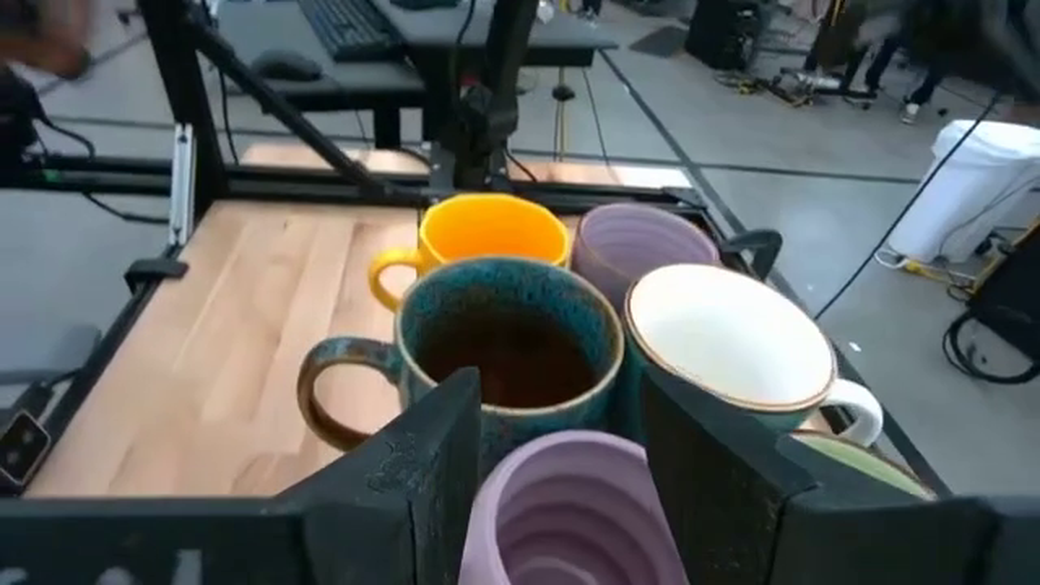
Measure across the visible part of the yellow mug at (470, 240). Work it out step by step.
True size ≈ 12.0 cm
Edge pixels: (369, 267), (558, 217)
Apparent size = √((558 − 369)² + (267 − 217)²) = 196 px
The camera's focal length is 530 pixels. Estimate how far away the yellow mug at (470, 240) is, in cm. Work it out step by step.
Distance = focal length × true size ÷ apparent size = 530 × 12.0 ÷ 196 = 32.4 cm
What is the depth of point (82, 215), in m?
2.026
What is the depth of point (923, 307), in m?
2.407
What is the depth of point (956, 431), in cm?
184.6
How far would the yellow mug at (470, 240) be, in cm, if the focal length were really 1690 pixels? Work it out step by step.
Distance = focal length × true size ÷ apparent size = 1690 × 12.0 ÷ 196 = 103.5 cm
